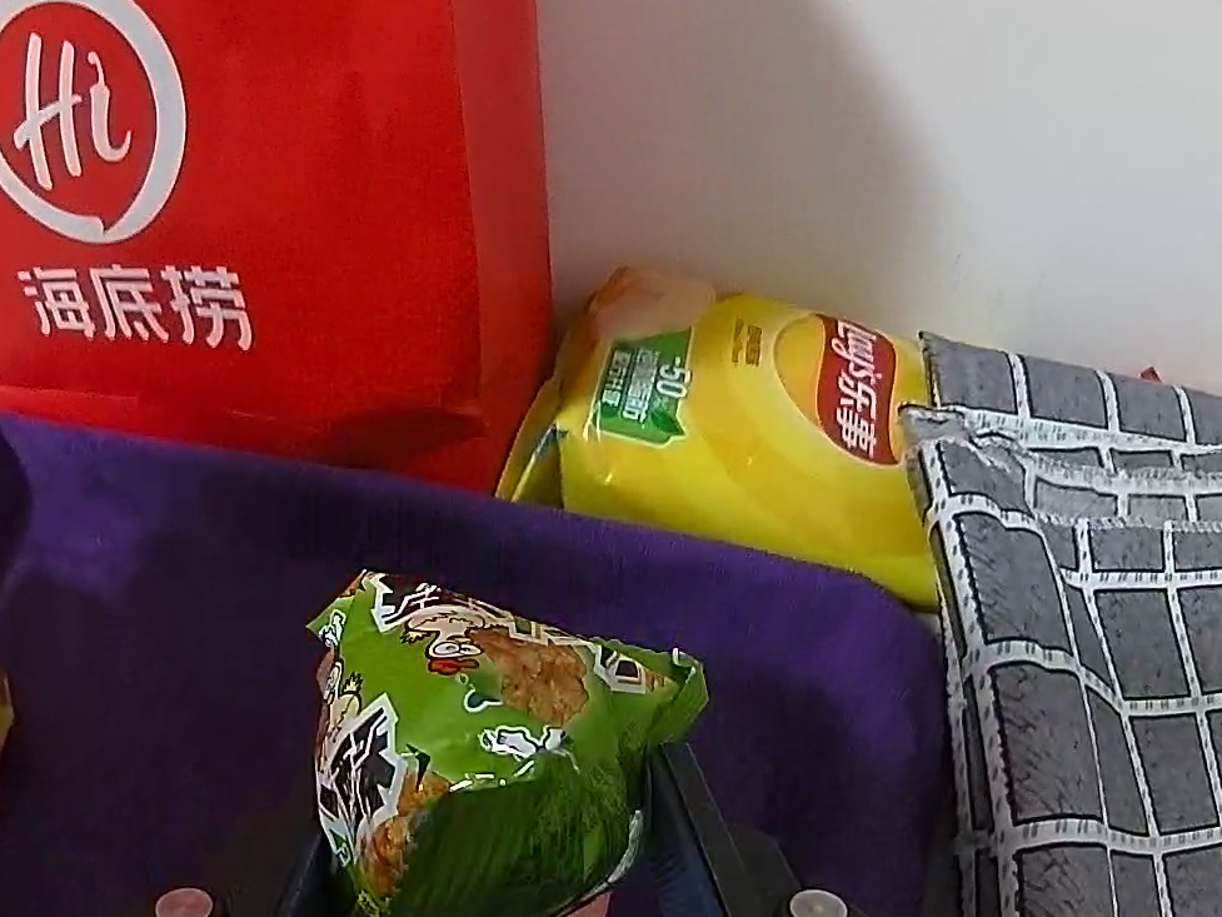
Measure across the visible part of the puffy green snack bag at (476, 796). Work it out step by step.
True size ≈ 4.1 cm
Edges: (317, 800), (635, 794)
Apparent size = √((635 - 317)² + (800 - 794)²) = 318 px
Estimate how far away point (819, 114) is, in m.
0.217
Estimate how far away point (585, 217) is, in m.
0.270
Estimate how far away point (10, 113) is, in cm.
15.4
